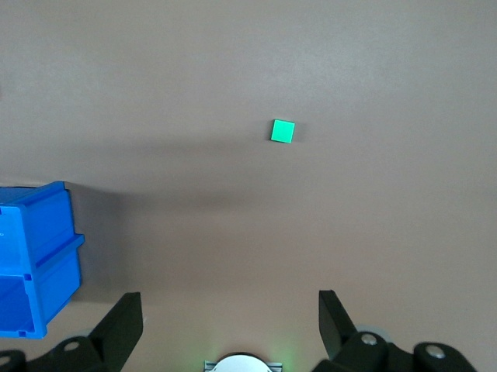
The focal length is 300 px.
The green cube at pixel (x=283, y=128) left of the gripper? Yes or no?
No

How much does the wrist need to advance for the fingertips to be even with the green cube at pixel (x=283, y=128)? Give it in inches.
15 in

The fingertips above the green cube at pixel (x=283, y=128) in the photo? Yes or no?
No

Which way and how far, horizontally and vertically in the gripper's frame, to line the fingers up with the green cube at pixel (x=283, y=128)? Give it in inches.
Right: 3 in; up: 5 in

